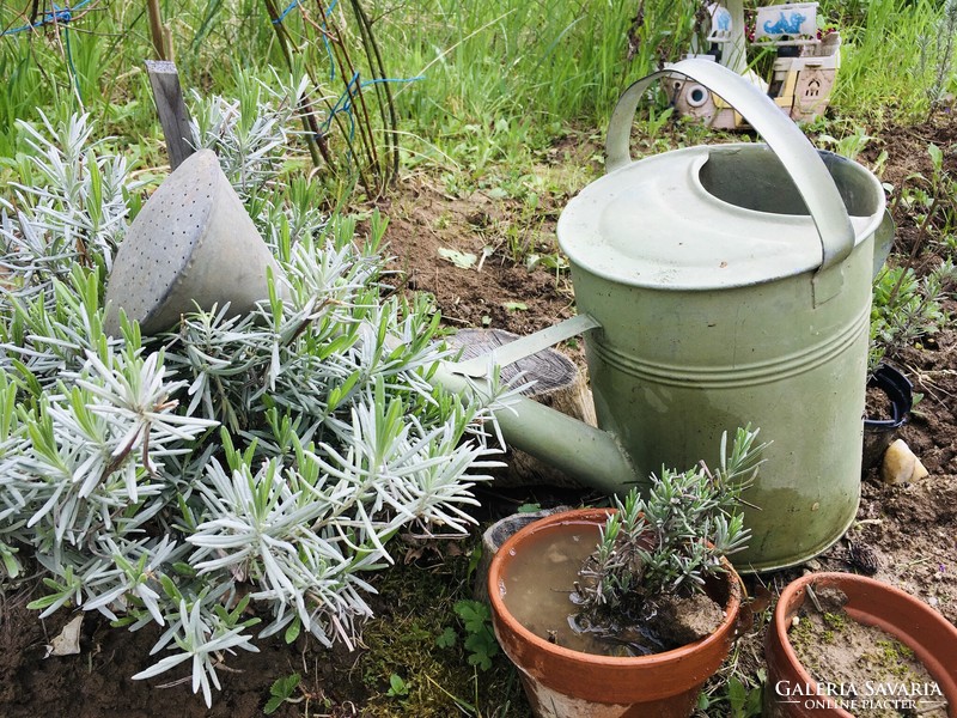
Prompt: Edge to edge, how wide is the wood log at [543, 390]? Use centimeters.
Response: Somewhere near 15.2 cm.

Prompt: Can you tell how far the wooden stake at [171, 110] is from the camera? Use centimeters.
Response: Roughly 97.9 cm from the viewpoint.

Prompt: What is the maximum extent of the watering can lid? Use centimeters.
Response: Around 23.9 cm, longest side.

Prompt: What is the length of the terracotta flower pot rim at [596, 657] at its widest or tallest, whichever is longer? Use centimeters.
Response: About 17.9 cm.

